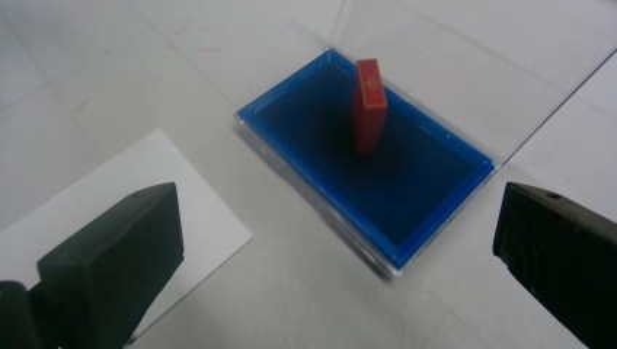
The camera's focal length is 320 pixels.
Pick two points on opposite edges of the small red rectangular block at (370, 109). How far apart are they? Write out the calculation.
Actual size: about 5.1 cm
Edge pixels: (370, 58), (370, 154)
Apparent size = 154 - 58 = 96 px
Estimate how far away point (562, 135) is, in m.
0.200
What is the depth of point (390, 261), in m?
0.154
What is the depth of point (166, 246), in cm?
8.3
